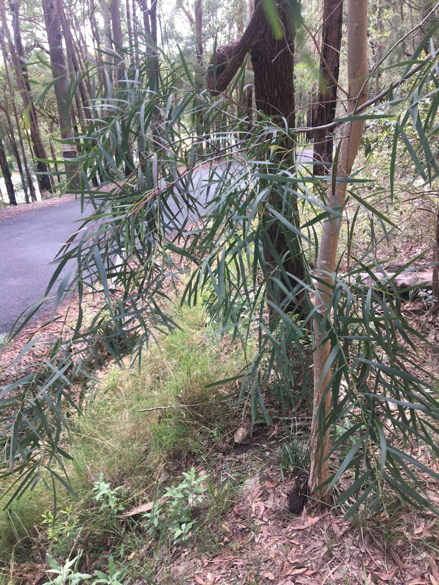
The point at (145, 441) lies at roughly 3.6 metres from the camera.
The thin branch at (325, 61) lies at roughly 2.2 metres from the camera.
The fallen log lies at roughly 4.7 metres from the camera.
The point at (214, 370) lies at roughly 3.9 metres from the camera.
